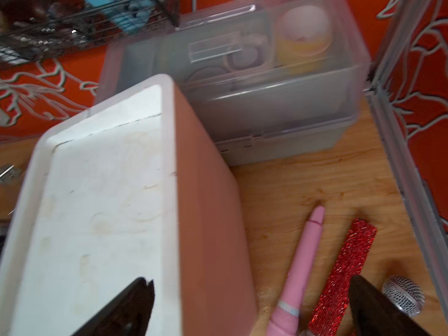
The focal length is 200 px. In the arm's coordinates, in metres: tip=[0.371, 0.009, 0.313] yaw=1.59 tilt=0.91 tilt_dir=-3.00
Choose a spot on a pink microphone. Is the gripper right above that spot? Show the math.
Pink microphone: pixel (281, 329)
Spot straight below the gripper: (276, 278)
Error right in the picture ≈ 0.006 m
Error up in the picture ≈ -0.065 m
Picture right, in the arm's axes = (cos(yaw), sin(yaw)) = (cos(1.59), sin(1.59)) = (-0.019, 1.000)
Picture up, in the arm's axes = (-sin(yaw), cos(yaw)) = (-1.000, -0.019)
Move = error right · picture right + error up · picture up = 0.006 · (-0.019, 1.000) + (-0.065) · (-1.000, -0.019) = (0.065, 0.007) m
New position = tip + move = (0.371, 0.009) + (0.065, 0.007) = (0.436, 0.016) m
Length of the move = √(0.065² + 0.007²) = 0.065 m
Lined up (within 0.02 m)? 0.065 ≥ 0.02, so no
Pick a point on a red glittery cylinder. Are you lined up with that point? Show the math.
Red glittery cylinder: pixel (330, 309)
Spot straight below the gripper: (276, 278)
Error right in the picture ≈ 0.081 m
Error up in the picture ≈ -0.038 m
Picture right, in the arm's axes = (cos(yaw), sin(yaw)) = (cos(1.59), sin(1.59)) = (-0.019, 1.000)
Picture up, in the arm's axes = (-sin(yaw), cos(yaw)) = (-1.000, -0.019)
Move = error right · picture right + error up · picture up = 0.081 · (-0.019, 1.000) + (-0.038) · (-1.000, -0.019) = (0.036, 0.082) m
New position = tip + move = (0.371, 0.009) + (0.036, 0.082) = (0.407, 0.091) m
Length of the move = √(0.036² + 0.082²) = 0.090 m
Lined up (within 0.02 m)? 0.090 ≥ 0.02, so no
